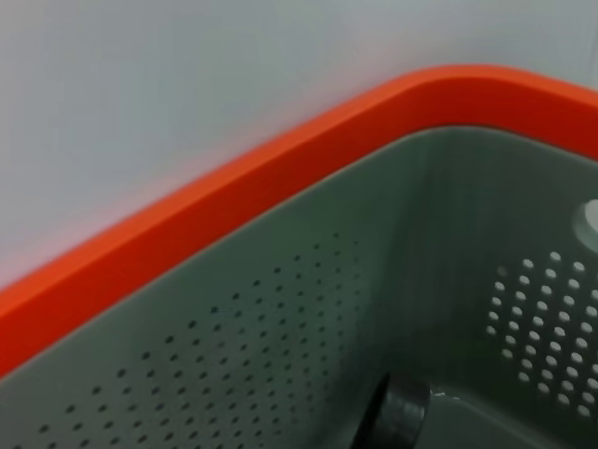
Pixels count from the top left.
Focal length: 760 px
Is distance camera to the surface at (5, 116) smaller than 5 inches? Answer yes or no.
no

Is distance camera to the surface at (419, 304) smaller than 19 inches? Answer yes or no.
yes

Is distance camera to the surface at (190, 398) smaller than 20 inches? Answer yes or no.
yes

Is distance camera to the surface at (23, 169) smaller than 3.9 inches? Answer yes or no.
no

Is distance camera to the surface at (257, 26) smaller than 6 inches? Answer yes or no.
no

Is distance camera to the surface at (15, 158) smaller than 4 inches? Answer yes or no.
no

